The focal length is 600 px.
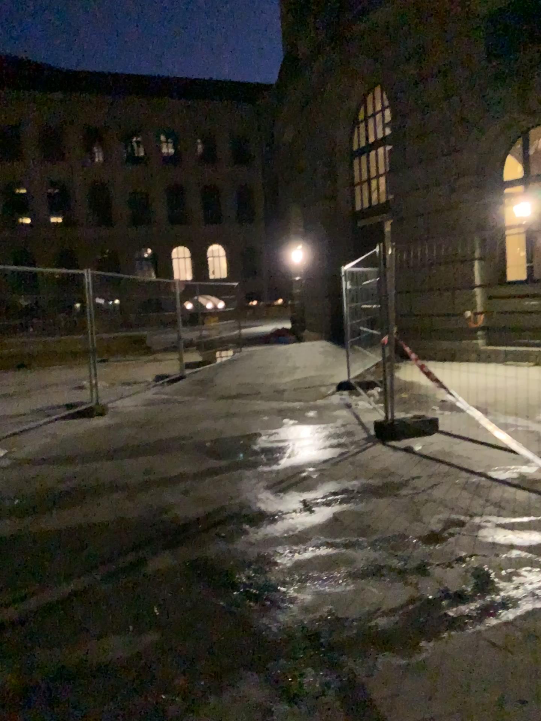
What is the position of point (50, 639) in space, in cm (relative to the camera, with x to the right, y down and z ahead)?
(-94, 123, 257)

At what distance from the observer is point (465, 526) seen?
11.8ft

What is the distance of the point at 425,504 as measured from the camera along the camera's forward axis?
4.00 m

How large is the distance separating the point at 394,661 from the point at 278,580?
84 cm

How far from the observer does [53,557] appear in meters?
3.43

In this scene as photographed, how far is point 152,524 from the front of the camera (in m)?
3.89

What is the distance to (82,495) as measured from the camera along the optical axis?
176 inches

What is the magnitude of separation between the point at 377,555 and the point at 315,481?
1.34 metres

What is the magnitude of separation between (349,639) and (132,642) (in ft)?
2.99

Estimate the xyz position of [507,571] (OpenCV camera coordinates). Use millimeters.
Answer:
(1199, 1105, 3025)

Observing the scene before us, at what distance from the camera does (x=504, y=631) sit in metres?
2.51

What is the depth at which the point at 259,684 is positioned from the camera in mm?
2242

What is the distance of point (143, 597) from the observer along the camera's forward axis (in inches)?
115

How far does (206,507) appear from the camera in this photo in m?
4.18

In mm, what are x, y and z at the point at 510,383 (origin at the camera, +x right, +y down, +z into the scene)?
(1920, 243, 4789)
